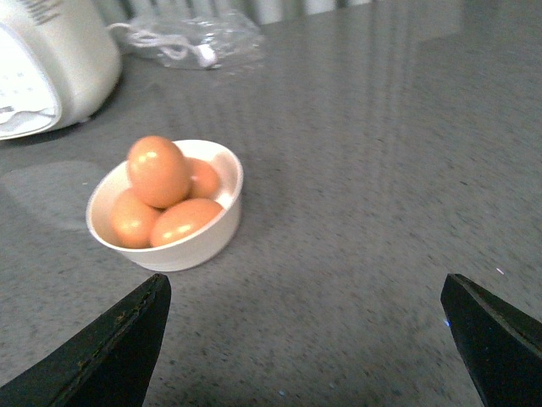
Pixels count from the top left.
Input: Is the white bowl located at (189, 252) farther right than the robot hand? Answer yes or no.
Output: no
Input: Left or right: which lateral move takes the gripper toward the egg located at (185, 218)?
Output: left
